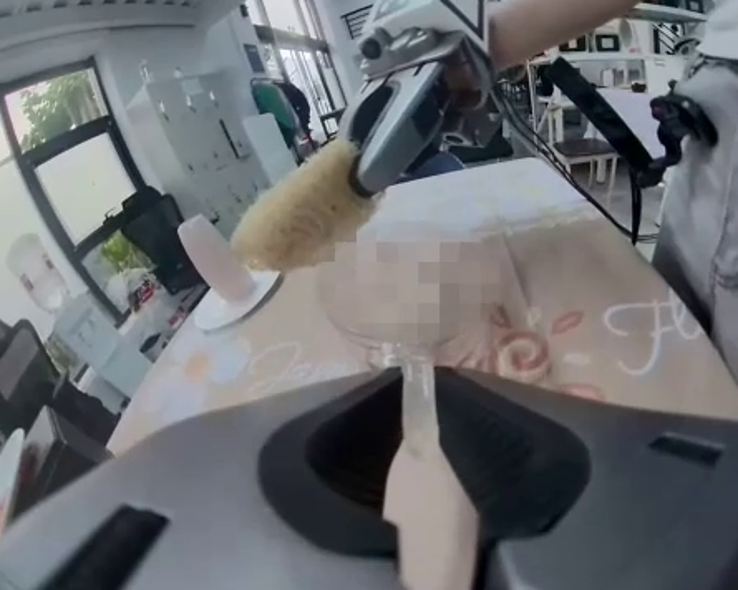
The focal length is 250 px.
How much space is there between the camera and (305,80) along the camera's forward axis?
322.3cm

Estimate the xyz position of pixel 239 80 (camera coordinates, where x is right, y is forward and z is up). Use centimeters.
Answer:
(-157.0, 206.5, 225.4)

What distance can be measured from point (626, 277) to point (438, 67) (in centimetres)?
22.6

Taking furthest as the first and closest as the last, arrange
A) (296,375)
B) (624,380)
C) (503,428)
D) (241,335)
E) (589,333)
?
(241,335), (296,375), (589,333), (624,380), (503,428)

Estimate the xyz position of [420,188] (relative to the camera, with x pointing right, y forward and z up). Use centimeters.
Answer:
(9.1, 42.2, 19.6)

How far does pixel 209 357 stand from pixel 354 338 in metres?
0.195

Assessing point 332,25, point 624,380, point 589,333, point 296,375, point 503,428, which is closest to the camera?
point 503,428

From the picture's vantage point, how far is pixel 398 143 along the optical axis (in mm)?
137

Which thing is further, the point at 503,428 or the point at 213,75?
the point at 213,75

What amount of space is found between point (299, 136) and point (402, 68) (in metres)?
3.424

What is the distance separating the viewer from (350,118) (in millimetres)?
172

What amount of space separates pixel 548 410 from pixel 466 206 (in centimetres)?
31.7

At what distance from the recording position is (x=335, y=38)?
3.168 m

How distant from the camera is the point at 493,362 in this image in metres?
0.161

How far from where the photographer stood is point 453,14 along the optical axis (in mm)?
92

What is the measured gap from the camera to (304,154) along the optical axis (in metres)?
2.966

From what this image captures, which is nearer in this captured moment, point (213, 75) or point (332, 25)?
point (213, 75)

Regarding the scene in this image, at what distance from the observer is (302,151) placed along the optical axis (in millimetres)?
2936

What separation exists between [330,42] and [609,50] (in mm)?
4625

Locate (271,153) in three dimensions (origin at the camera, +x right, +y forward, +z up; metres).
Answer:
(-1.114, 2.402, 1.472)

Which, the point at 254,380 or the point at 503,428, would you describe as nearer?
the point at 503,428

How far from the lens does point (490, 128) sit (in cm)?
17.9

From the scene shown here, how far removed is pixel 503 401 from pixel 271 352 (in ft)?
0.773
